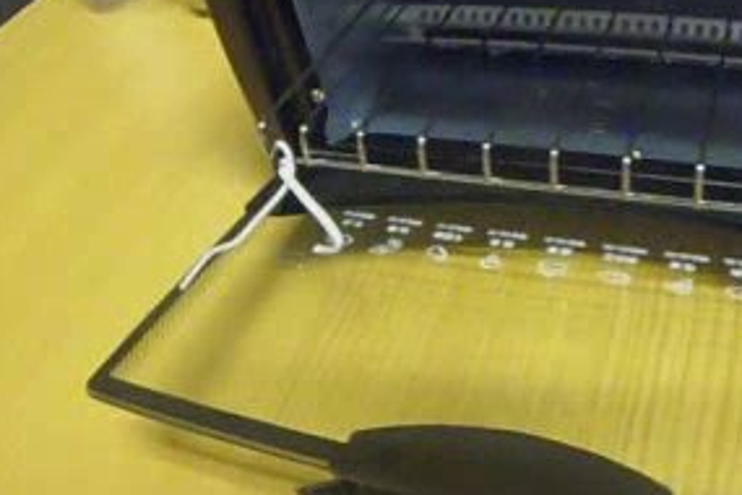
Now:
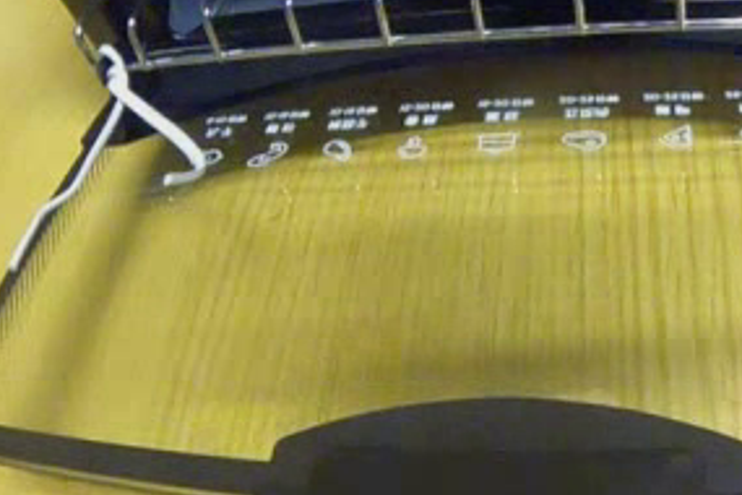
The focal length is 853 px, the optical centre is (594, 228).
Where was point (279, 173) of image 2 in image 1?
[392, 261]
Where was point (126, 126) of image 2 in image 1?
[285, 203]
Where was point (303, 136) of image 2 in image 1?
[414, 238]
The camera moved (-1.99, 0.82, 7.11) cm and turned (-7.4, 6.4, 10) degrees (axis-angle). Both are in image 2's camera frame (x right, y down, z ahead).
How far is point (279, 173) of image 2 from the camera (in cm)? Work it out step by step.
In image 1: (392, 261)
Lens distortion: too large to triangulate
Estimated depth ≈ 23.3 cm
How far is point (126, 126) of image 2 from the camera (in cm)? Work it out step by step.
In image 1: (285, 203)
Lens distortion: too large to triangulate
Estimated depth ≈ 20.6 cm
